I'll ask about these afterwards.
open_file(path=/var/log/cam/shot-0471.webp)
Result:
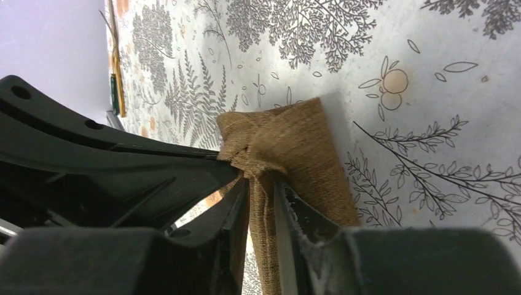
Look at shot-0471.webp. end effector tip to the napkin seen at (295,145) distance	3.3 centimetres
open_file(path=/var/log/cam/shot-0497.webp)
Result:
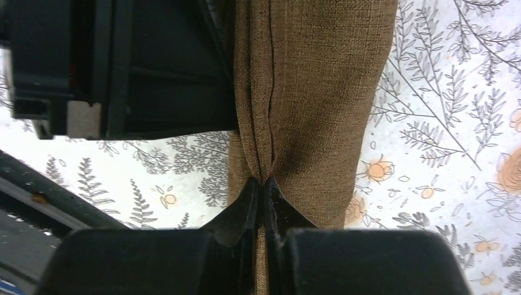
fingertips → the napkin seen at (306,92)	5.5 centimetres
